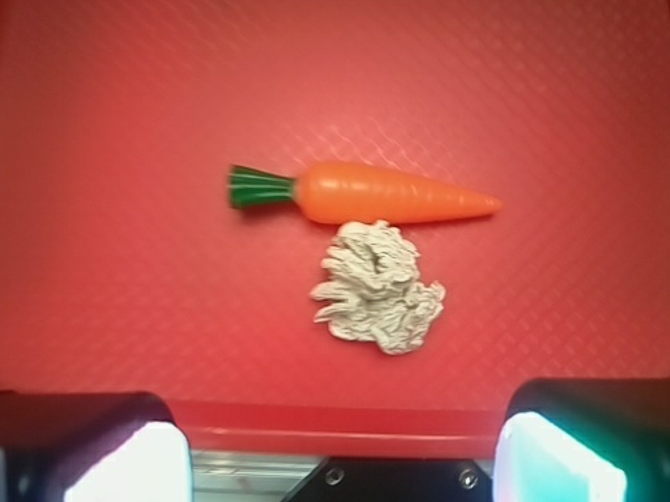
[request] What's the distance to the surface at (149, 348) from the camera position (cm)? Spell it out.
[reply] twenty-two centimetres
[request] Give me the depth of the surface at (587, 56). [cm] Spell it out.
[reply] twenty-four centimetres
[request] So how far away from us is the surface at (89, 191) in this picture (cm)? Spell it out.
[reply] twenty-two centimetres
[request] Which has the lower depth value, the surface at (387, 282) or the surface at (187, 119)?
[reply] the surface at (387, 282)
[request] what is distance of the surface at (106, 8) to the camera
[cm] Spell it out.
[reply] twenty-four centimetres
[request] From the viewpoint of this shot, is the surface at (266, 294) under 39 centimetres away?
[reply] yes
